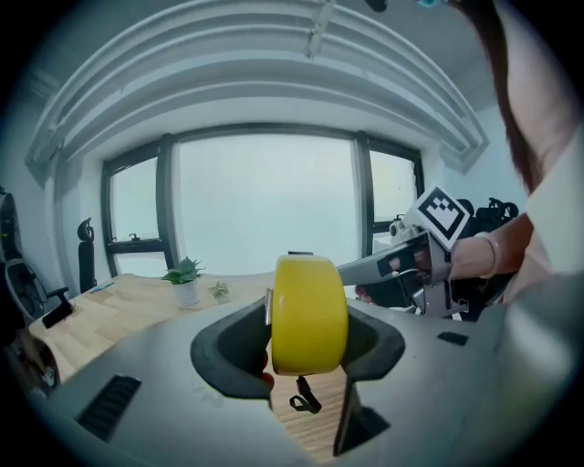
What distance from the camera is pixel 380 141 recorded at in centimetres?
107.1

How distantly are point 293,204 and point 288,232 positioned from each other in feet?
0.737

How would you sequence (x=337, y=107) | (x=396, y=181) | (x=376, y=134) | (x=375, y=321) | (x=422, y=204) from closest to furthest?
(x=375, y=321)
(x=422, y=204)
(x=337, y=107)
(x=376, y=134)
(x=396, y=181)

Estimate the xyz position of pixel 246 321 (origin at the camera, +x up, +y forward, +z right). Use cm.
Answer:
(-5.5, 7.3, -3.0)

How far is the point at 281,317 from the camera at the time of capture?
0.075 metres

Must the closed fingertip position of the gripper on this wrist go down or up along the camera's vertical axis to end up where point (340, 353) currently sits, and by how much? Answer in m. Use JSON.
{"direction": "down", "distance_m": 0.025}

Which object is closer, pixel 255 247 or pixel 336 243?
pixel 255 247

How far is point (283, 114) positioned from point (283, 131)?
0.160 m

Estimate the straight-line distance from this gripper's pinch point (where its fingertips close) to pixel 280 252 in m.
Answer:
1.025

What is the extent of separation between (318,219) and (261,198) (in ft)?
1.611

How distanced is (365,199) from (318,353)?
124.8 centimetres

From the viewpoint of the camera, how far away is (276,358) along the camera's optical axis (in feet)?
0.226

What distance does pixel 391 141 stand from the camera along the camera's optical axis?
108.8 centimetres

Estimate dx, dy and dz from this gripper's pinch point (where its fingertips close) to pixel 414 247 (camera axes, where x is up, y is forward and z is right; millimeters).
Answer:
(36, 15, 126)

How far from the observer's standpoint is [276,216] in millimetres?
1079

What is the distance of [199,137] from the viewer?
85.3 cm

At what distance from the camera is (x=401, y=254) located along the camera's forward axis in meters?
0.131

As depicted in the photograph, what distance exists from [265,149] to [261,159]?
91 mm

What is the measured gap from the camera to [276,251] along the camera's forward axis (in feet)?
3.658

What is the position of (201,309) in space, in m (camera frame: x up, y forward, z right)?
(-0.277, 0.397, -0.336)

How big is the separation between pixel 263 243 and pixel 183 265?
26.65 inches

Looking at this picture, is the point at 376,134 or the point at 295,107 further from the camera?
the point at 376,134

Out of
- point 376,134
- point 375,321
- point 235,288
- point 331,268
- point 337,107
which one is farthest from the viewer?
point 376,134

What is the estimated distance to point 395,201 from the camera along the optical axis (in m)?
1.218

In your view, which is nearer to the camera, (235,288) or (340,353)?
(340,353)

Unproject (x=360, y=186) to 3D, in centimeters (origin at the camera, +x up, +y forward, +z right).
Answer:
(40.9, 112.3, 58.3)

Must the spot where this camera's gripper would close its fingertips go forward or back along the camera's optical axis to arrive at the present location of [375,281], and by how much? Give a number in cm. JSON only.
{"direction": "forward", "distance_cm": 2.8}
